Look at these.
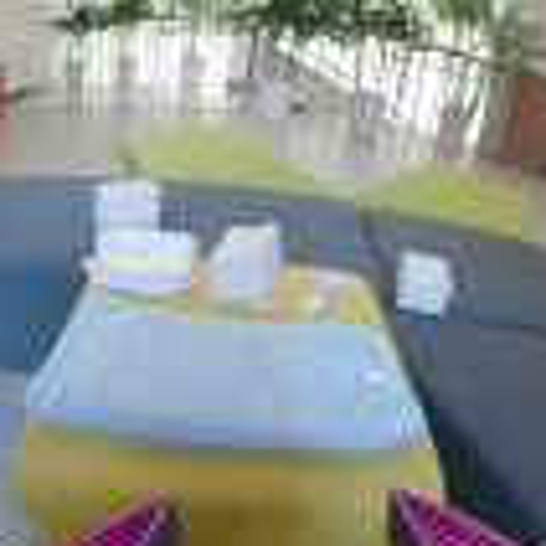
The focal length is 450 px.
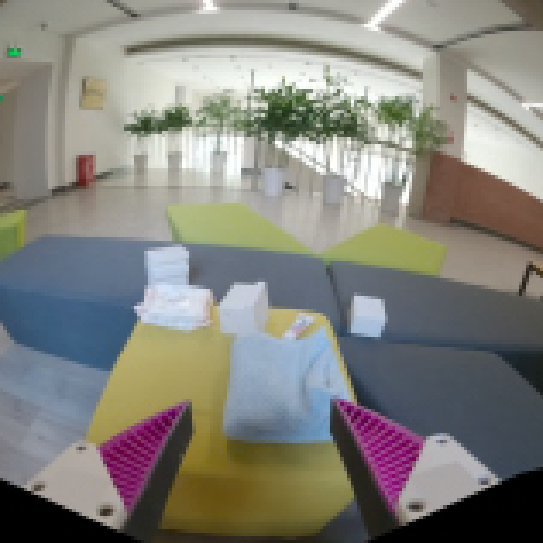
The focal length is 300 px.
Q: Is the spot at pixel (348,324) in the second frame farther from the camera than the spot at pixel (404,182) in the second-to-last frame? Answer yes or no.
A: no
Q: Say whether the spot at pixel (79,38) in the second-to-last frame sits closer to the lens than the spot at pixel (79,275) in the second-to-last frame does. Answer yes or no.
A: no
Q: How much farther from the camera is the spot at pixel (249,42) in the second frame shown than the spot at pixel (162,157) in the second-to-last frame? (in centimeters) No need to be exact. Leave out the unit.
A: 339
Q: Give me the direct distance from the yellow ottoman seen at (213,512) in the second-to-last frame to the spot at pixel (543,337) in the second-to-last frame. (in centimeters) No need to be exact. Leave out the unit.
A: 66
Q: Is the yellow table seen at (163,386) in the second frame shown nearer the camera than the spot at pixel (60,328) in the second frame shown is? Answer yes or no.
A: yes
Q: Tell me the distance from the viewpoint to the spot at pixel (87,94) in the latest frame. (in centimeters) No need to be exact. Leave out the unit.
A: 399
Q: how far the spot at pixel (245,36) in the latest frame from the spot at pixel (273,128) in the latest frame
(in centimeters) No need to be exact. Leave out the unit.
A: 295
